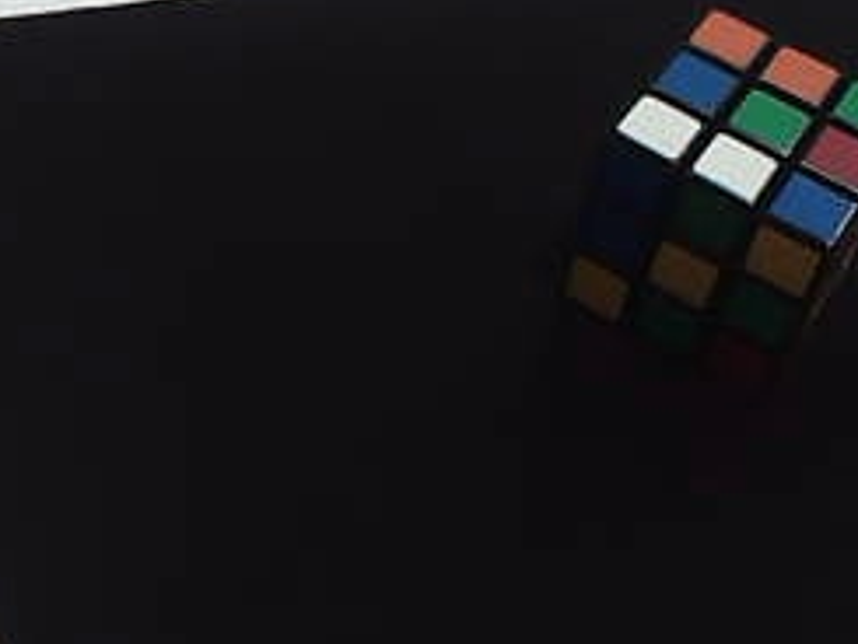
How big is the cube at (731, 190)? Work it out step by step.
True size: about 7.8 cm
Opposite edges: (657, 344), (800, 51)
Apparent size = sqrt((800 - 657)^2 + (344 - 51)^2) = 326 px
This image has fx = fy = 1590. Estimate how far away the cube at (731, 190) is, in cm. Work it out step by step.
Distance from the camera = focal length * true size / apparent size = 1590 * 7.8 / 326 = 38.0 cm
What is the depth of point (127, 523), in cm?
33.1
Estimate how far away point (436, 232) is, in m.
0.40
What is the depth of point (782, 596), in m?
0.35
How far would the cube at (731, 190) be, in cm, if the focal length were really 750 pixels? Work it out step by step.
Distance from the camera = focal length * true size / apparent size = 750 * 7.8 / 326 = 17.9 cm
